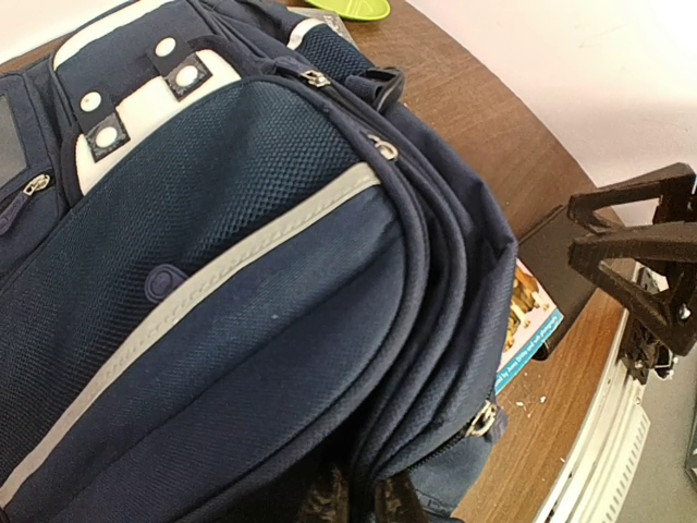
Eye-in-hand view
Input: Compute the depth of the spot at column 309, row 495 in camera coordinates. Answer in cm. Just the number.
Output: 6.8
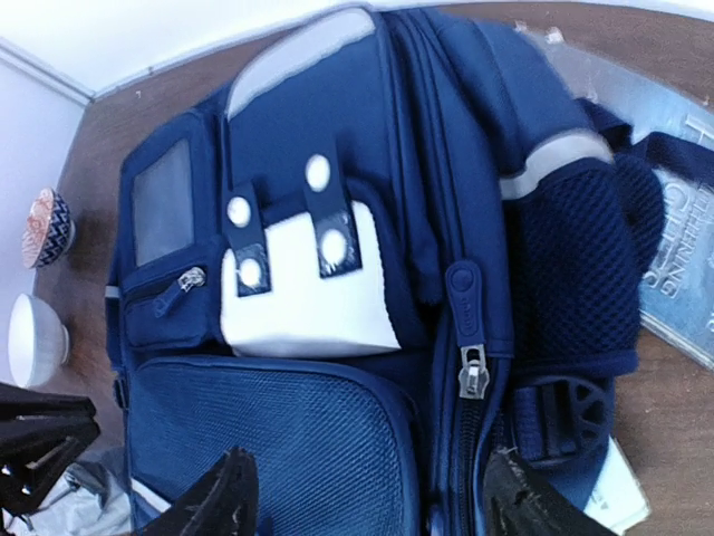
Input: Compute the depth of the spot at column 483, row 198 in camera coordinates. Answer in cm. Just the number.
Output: 14.0
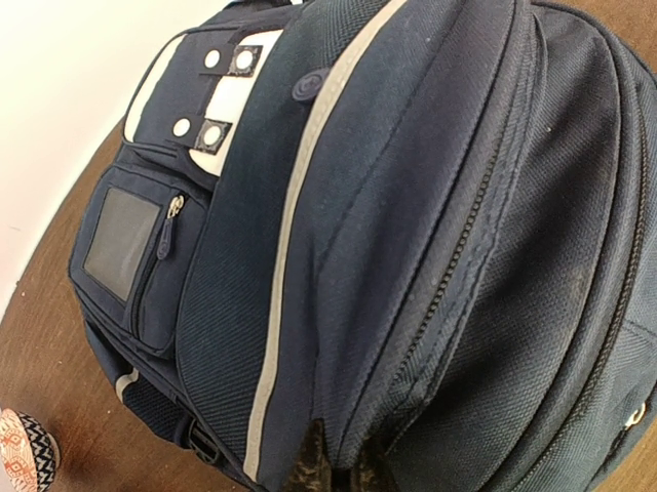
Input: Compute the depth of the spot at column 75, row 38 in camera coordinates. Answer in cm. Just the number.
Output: 27.9
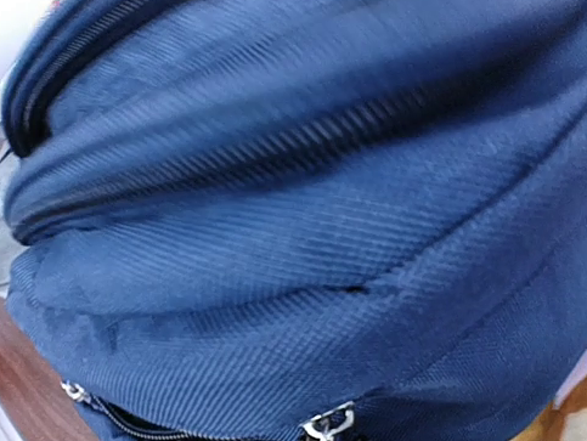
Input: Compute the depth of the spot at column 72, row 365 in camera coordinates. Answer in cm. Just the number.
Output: 9.8
